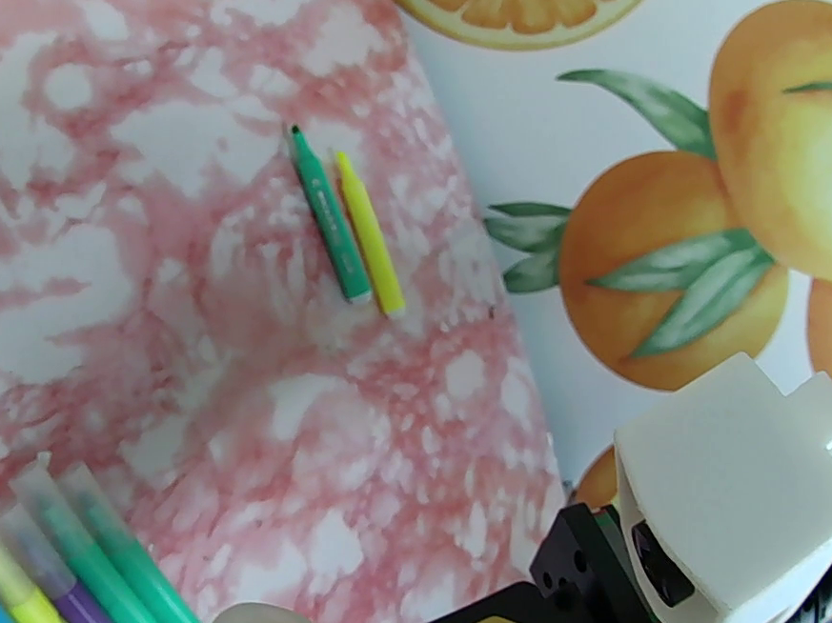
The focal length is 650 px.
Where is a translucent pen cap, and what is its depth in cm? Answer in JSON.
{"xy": [34, 487], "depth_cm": 20.7}
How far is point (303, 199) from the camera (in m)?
0.401
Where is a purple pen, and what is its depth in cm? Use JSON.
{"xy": [38, 557], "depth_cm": 19.5}
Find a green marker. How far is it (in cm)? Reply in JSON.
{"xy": [322, 198], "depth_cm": 40.1}
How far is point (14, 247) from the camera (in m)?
0.230
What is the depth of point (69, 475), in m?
0.220
